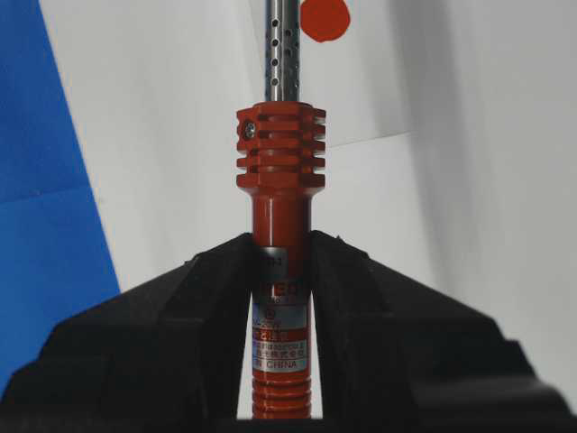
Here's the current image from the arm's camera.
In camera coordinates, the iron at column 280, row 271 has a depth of 15.4 cm.
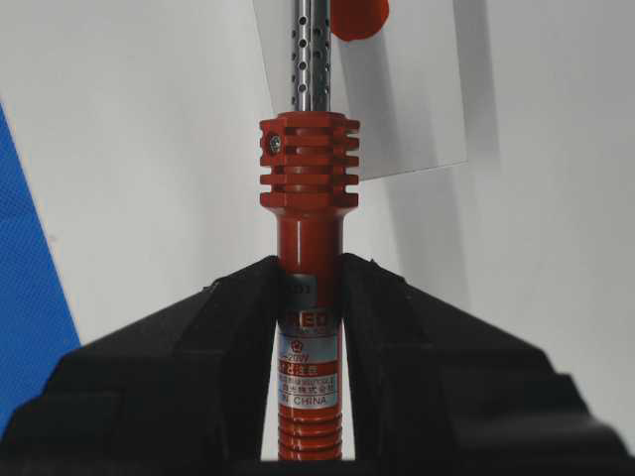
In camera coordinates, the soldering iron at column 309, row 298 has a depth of 15.4 cm.
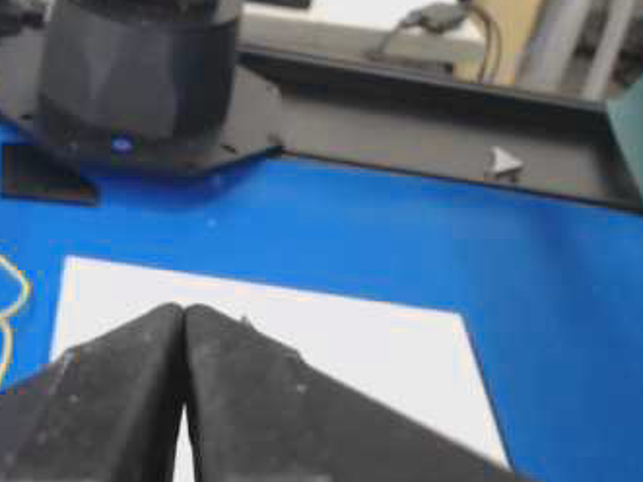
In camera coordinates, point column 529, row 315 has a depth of 71.7 cm.
